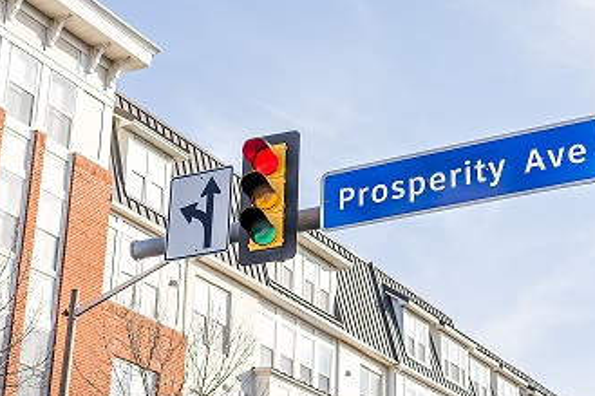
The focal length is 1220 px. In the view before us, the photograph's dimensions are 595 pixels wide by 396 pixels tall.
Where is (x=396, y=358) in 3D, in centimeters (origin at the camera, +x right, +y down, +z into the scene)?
(371, 598, 4573)

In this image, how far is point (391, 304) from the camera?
157 feet

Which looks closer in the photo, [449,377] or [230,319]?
[230,319]

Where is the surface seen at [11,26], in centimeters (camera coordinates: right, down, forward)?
(-682, -411, 2937)

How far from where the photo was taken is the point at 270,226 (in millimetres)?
11445

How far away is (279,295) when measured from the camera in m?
37.8

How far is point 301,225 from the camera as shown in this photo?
1163cm

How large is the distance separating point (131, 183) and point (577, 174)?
78.3ft

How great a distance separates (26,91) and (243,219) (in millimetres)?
19096

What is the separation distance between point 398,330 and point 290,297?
10.2 metres

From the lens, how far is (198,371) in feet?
106

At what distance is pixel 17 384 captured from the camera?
2552 centimetres

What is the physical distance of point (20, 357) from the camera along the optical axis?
90.1 ft

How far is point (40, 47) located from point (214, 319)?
30.6ft

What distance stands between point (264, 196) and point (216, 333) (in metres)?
23.3

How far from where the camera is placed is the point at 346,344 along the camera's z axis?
139 feet

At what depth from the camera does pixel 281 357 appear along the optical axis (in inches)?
1501

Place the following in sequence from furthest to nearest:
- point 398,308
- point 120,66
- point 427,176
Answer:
point 398,308
point 120,66
point 427,176

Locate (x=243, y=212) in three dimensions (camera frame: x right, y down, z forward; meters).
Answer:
(-0.51, 0.13, 11.60)

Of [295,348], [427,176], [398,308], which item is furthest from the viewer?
[398,308]

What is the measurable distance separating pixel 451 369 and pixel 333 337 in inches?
477

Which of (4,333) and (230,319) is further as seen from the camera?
(230,319)

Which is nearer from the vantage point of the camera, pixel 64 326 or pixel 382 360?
pixel 64 326
